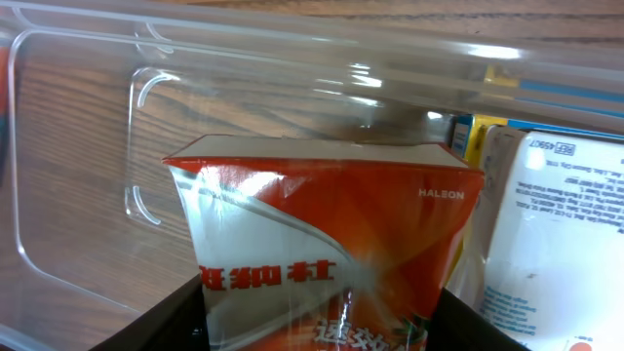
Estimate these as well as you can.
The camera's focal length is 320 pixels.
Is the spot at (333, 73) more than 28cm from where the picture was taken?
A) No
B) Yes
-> A
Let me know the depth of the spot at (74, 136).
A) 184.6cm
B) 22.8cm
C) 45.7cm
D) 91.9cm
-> B
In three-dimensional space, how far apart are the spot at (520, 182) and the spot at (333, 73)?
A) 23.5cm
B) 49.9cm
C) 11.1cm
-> C
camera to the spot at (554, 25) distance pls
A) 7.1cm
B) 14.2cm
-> B
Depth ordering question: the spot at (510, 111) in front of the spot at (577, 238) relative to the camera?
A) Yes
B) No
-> B
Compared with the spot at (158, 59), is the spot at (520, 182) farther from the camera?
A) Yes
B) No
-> B
